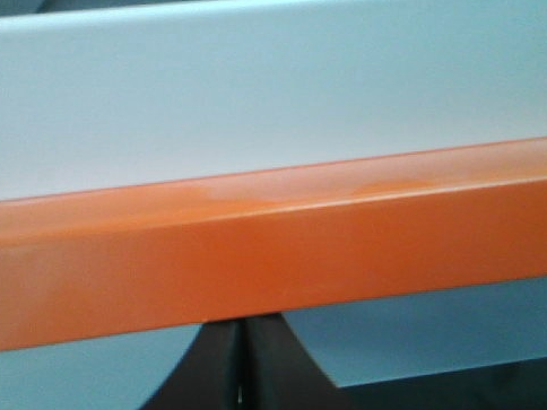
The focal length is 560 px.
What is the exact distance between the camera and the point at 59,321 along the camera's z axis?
9.3cm

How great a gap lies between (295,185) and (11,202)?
2.06 inches

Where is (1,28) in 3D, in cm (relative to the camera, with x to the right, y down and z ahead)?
(-5.5, -3.5, 10.9)

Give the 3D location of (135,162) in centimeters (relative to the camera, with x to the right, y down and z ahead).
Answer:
(-2.5, -0.8, 9.9)

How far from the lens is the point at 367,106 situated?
0.12 metres

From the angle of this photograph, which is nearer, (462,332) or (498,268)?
(498,268)

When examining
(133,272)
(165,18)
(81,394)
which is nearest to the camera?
(133,272)

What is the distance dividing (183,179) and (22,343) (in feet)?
0.13

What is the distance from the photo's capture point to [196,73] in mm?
95

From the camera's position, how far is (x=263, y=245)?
103 millimetres

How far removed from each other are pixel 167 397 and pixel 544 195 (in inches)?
3.18

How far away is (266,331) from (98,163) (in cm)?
4.2

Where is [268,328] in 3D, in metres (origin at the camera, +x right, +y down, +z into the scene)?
(-0.001, 0.022, 0.098)

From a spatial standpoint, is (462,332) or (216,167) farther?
(462,332)

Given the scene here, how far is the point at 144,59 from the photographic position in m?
0.12

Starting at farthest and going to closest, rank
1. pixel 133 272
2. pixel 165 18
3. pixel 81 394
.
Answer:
pixel 81 394, pixel 165 18, pixel 133 272

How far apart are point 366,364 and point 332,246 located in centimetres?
8.5

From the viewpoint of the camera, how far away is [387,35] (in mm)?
119

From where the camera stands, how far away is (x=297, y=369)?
0.09m

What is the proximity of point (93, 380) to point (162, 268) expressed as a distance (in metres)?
0.09

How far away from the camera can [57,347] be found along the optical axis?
14.1 cm

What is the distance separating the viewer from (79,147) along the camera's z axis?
96mm

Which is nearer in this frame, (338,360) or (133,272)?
(133,272)
